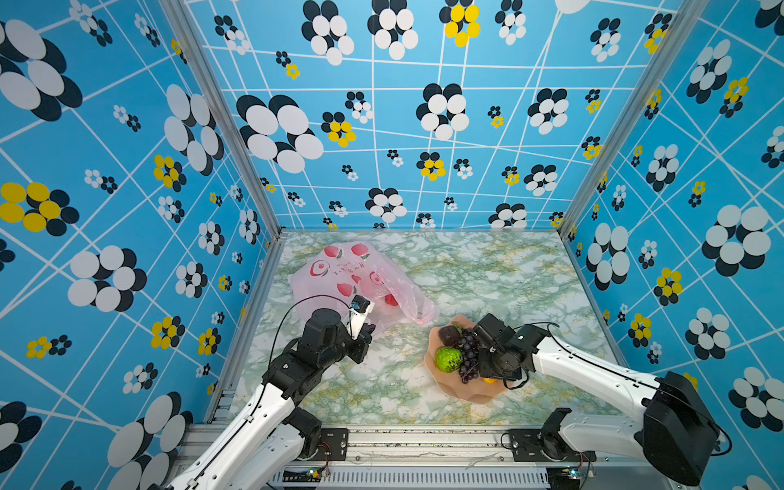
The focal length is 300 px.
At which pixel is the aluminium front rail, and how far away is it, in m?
(397, 457), 0.739 m
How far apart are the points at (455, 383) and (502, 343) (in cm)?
26.0
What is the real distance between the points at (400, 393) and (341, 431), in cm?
17.7
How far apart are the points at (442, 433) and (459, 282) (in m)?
0.478
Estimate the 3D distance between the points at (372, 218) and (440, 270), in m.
0.356
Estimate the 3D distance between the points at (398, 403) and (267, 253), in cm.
78.4
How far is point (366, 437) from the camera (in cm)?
77.9
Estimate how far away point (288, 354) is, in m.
0.584
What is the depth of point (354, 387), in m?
0.845
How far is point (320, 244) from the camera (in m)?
1.186
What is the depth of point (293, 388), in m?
0.517
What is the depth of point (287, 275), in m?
1.097
